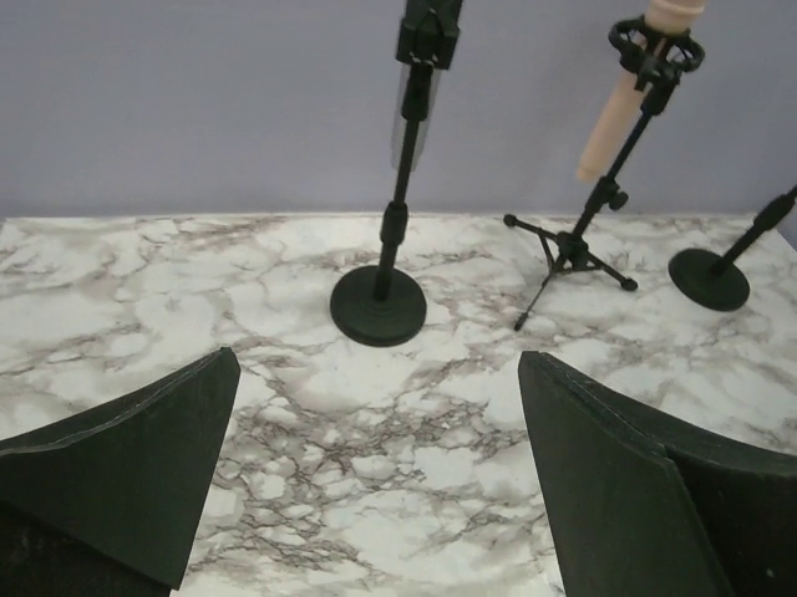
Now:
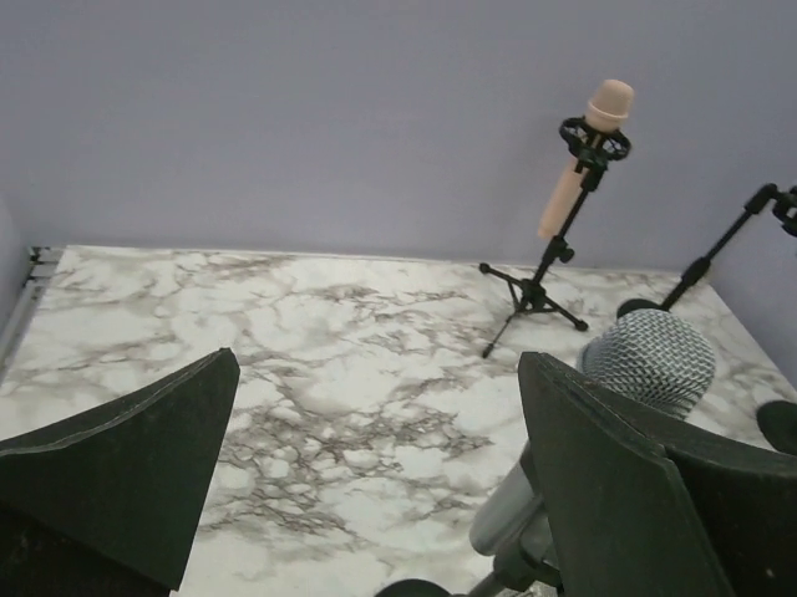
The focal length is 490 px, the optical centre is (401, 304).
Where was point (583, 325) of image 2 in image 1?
[631, 284]
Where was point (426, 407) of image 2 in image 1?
[450, 396]
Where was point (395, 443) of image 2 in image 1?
[414, 444]
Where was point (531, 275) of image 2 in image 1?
[567, 227]
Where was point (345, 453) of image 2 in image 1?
[354, 461]
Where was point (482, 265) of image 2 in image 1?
[507, 217]
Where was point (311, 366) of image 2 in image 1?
[308, 352]
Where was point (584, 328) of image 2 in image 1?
[633, 288]
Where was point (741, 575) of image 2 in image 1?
on the gripper
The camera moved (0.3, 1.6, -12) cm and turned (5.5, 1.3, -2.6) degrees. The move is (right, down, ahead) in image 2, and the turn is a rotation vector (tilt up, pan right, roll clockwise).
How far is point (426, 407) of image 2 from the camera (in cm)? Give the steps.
Same point in image 1: (450, 396)
Lens distortion: small
Without the rotation = (450, 396) rotated by (-5.5, -1.3, 2.6) degrees = (434, 447)
Shift in y = 447 − 407 = 40 px
Pixels from centre = 447 − 304 = 143 px
Depth = (focal length × move down − pixels from centre × move ahead) ÷ shift = (490 × 1.6 − 143 × (-12)) ÷ 40 = (784 − (-1716)) ÷ 40 = 2500 ÷ 40 = 62.5 cm
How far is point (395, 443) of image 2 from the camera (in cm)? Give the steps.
Same point in image 1: (414, 444)
Lens distortion: small
Without the rotation = (414, 444) rotated by (-5.5, -1.3, 2.6) degrees = (395, 497)
Shift in y = 497 − 443 = 54 px
Pixels from centre = 497 − 304 = 193 px
Depth = (focal length × move down − pixels from centre × move ahead) ÷ shift = (490 × 1.6 − 193 × (-12)) ÷ 54 = (784 − (-2316)) ÷ 54 = 3100 ÷ 54 = 57.4 cm
